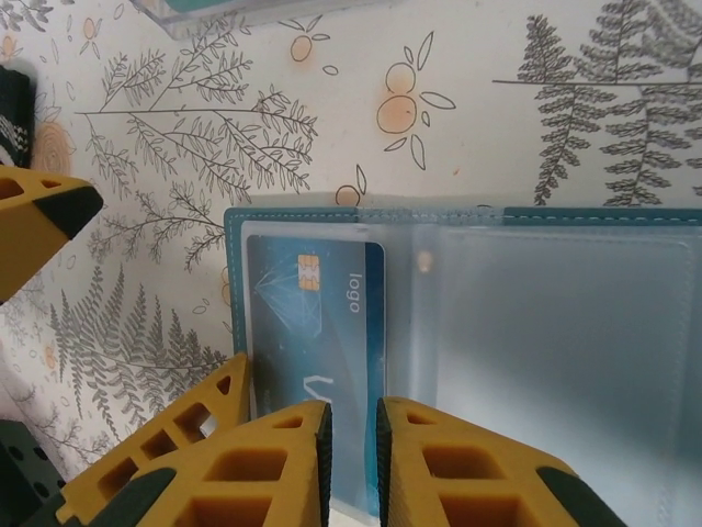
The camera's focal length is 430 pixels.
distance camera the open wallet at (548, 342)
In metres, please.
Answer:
0.108 metres
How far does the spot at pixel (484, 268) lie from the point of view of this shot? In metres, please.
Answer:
0.115 metres
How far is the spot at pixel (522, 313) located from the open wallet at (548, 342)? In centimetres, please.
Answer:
0.9 centimetres
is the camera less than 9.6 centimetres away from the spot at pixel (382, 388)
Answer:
no
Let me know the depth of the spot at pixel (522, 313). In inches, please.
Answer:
4.4 inches
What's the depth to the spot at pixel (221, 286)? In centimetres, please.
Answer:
17.7 centimetres
